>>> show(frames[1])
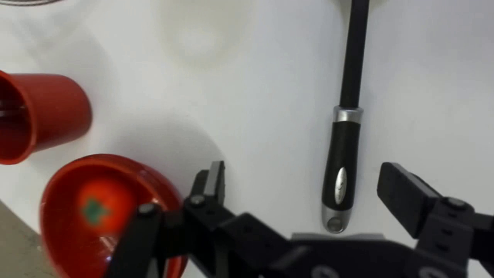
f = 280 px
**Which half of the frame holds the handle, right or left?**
right

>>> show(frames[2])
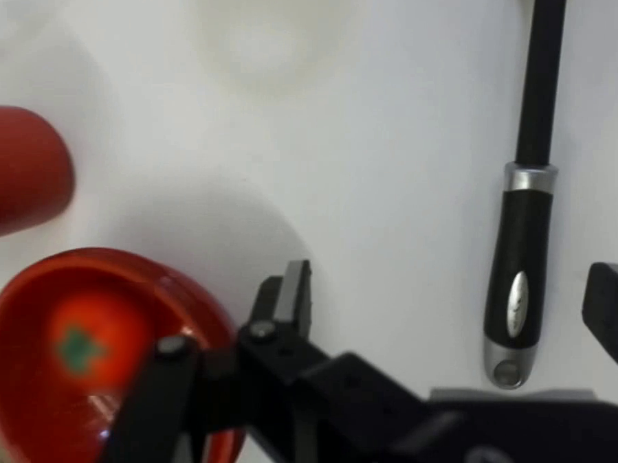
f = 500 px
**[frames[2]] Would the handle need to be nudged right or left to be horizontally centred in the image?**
left

